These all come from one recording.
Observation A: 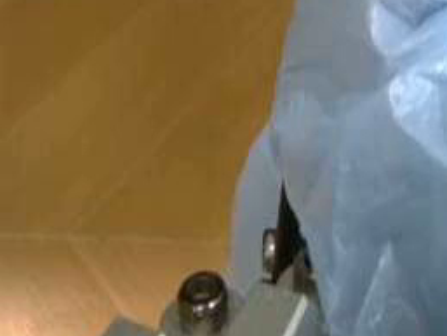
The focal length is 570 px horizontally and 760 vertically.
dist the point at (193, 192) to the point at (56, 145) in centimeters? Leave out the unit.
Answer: 19.8
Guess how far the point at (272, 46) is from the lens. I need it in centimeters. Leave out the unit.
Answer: 93.0
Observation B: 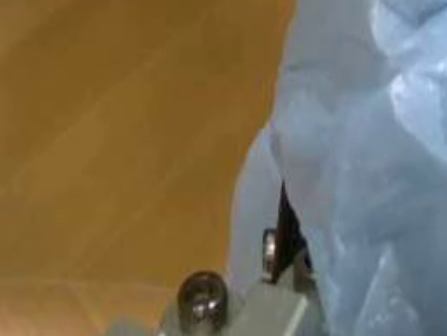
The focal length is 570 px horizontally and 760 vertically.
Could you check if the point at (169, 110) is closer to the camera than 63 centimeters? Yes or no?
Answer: No
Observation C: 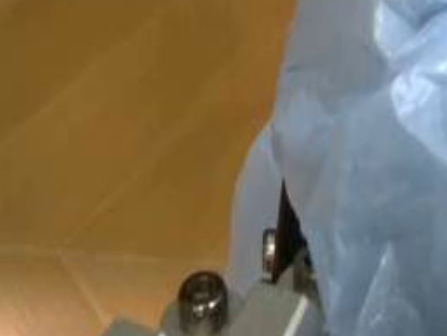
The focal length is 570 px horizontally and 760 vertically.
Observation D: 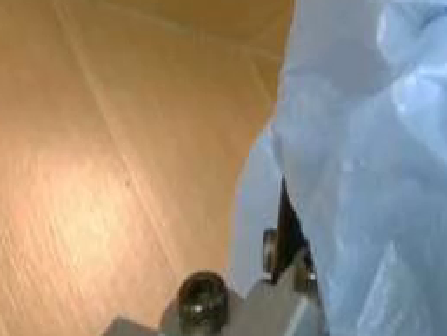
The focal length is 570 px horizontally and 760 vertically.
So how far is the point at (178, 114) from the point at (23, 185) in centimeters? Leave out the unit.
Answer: 14.9
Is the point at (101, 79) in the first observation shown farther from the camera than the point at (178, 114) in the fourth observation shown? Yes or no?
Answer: Yes
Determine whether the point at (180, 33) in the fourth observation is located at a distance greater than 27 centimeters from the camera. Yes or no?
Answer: Yes
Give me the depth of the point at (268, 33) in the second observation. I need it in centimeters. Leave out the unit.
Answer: 98.4
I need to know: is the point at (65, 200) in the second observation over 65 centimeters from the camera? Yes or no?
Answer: Yes
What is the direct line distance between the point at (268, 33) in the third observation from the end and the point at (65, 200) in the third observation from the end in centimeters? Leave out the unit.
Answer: 38.4
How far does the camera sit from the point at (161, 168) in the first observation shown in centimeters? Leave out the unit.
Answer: 86.9
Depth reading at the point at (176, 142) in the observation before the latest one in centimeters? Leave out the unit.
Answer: 89.7
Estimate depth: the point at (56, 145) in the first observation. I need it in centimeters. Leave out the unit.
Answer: 86.0
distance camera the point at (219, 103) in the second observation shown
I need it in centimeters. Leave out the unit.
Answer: 93.8
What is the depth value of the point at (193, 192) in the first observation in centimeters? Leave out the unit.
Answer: 86.5
